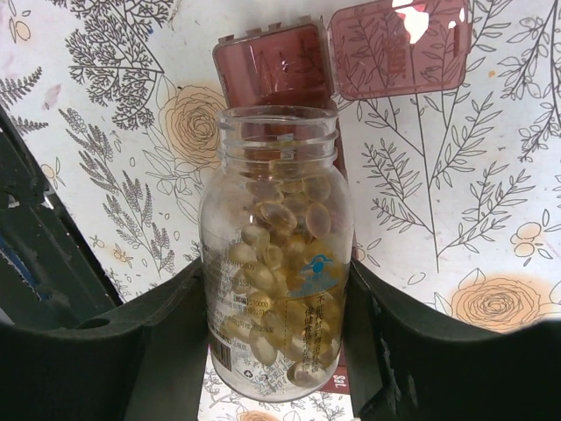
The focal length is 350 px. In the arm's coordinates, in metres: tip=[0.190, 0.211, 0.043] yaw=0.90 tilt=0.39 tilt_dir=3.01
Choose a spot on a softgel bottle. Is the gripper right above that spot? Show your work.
Softgel bottle: at (277, 225)
Going straight down, the gripper lands at: (277, 258)
Offset right in the image ≈ 0.007 m
Offset up in the image ≈ 0.040 m
Image right, in the arm's axes = (cos(yaw), sin(yaw)) = (cos(0.90), sin(0.90)) = (0.622, 0.783)
Image up, in the arm's axes = (-sin(yaw), cos(yaw)) = (-0.783, 0.622)
Move = offset right × image right + offset up × image up = 0.007 × (0.622, 0.783) + 0.040 × (-0.783, 0.622) = (-0.027, 0.030) m
New position = tip + move = (0.190, 0.211) + (-0.027, 0.030) = (0.163, 0.241) m
Distance to move = √((-0.027)² + 0.030²) = 0.040 m
Lined up (within 0.02 m)? 0.040 ≥ 0.02, so no
